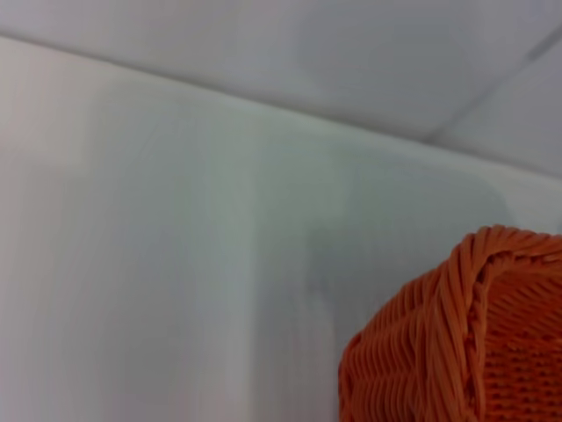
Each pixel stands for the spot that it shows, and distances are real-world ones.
### dist pixel (108, 406) to pixel (68, 180)?
around 4.7 inches

### Tell me how much more distant pixel (466, 69) is than pixel (68, 180).
around 2.6 inches

### Quick one: depth of pixel (198, 26)?
around 12.3 inches

### What's the z-distance of pixel (98, 344) from the camera?
around 10.5 inches

### Checking: how far is pixel (45, 114) from my camera right now?
around 11.8 inches

